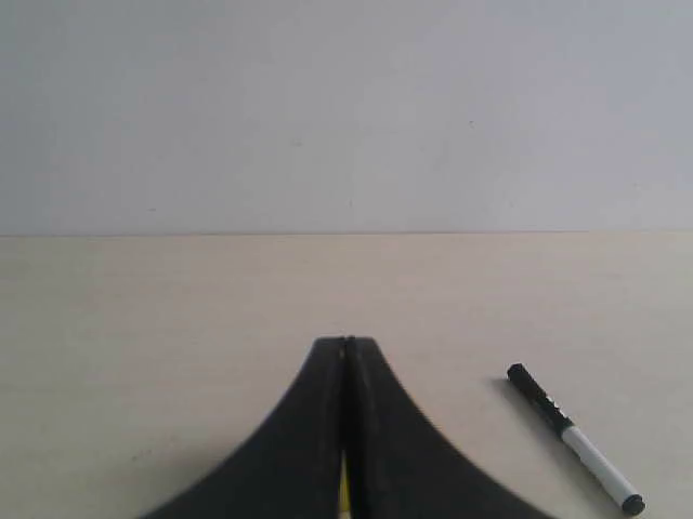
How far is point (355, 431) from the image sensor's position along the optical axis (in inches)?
3.51

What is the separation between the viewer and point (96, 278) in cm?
57.0

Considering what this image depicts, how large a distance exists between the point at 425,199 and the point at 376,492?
2.236 ft

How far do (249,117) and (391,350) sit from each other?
0.319m

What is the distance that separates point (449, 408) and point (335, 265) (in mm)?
256

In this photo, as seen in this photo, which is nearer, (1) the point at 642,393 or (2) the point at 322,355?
(2) the point at 322,355

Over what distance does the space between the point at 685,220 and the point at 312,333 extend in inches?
26.44

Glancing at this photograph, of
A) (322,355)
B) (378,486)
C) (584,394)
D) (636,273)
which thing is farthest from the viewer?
(636,273)

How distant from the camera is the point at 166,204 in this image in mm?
656

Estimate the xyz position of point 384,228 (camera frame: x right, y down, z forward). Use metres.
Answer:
(0.056, -0.010, 0.742)

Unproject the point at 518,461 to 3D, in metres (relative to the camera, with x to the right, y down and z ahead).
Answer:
(0.122, 0.159, 0.379)

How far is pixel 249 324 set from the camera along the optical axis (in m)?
0.512

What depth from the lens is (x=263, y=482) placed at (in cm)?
6.5

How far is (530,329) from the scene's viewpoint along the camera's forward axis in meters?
0.539

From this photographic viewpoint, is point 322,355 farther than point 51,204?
No

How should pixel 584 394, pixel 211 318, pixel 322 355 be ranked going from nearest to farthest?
pixel 322 355
pixel 584 394
pixel 211 318

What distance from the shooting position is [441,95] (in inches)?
26.14

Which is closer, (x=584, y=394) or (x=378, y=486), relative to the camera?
(x=378, y=486)

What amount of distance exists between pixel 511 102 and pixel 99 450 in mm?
592

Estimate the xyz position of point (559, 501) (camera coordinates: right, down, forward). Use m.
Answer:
(0.140, 0.173, 0.351)

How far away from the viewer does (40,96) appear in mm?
567

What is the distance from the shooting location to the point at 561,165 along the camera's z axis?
0.752 metres

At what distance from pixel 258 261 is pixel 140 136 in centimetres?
19.4
